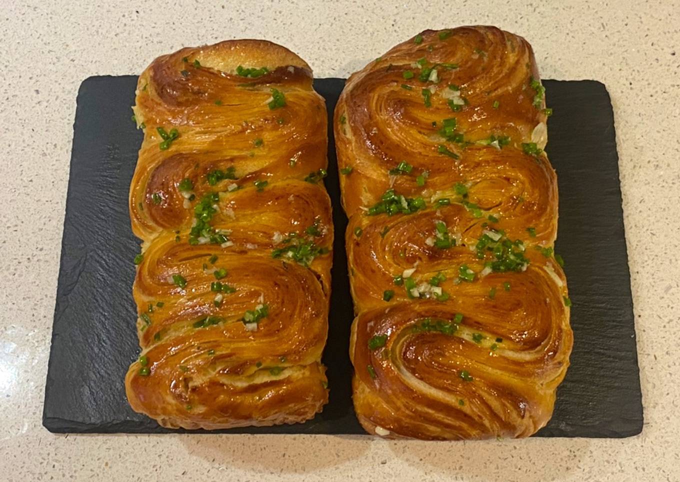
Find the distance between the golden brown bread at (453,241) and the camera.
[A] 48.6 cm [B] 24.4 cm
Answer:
[A]
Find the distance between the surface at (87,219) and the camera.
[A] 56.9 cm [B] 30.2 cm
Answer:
[A]
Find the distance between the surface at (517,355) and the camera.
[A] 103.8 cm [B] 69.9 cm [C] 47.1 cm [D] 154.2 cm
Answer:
[C]
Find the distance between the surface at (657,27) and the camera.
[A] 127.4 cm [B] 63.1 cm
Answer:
[B]
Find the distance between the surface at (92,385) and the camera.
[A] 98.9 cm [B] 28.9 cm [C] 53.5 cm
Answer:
[C]
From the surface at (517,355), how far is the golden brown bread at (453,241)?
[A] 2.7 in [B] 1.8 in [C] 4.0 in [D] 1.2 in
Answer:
[A]
